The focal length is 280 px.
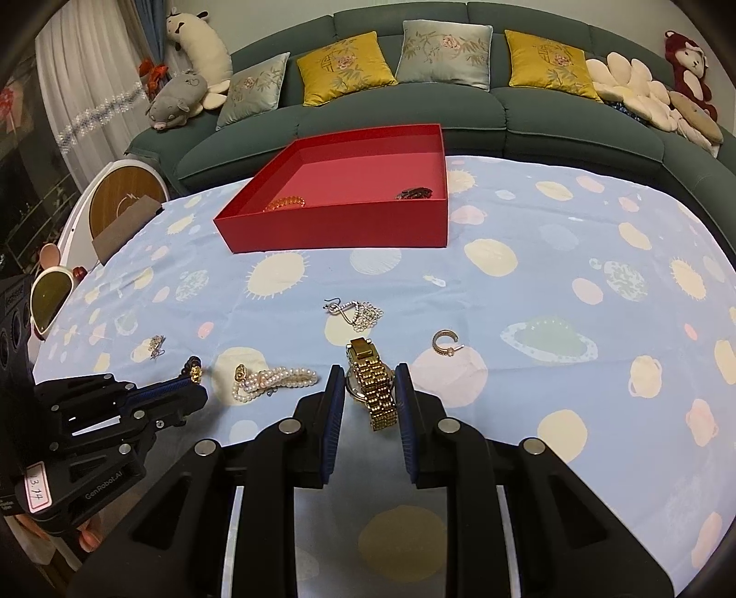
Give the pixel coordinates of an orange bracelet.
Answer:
(285, 203)

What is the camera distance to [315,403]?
9.3 cm

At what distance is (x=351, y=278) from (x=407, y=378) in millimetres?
141

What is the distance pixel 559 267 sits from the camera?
0.201 meters

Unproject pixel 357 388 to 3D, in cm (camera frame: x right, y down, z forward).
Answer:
(-0.5, 3.9, 11.9)

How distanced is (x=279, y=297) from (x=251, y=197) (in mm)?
172

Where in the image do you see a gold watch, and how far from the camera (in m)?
(371, 382), 0.116 m

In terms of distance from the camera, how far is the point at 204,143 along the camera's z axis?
101.3cm

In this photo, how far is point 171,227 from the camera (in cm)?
41.5

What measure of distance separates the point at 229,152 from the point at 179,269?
0.888 metres

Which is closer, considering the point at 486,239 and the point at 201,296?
the point at 486,239

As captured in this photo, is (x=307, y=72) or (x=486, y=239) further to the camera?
(x=307, y=72)

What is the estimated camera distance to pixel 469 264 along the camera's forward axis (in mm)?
221

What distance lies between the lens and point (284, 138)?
0.872 m

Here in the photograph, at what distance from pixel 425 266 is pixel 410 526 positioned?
18.8cm

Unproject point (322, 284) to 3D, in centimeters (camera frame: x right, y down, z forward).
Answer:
(-3.9, -1.2, 23.8)

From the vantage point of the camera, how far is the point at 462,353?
0.172m

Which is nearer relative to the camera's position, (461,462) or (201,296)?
(461,462)

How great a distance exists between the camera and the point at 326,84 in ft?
3.179
